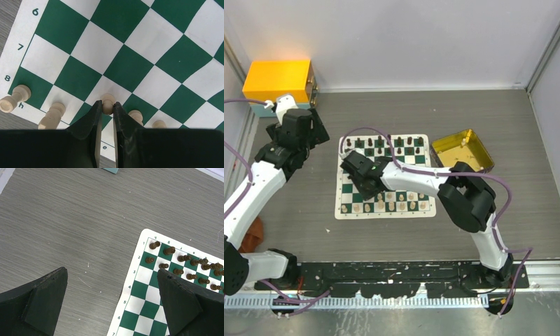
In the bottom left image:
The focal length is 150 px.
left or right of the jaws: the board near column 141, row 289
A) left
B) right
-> B
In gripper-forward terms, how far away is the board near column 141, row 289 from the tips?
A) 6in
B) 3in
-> B
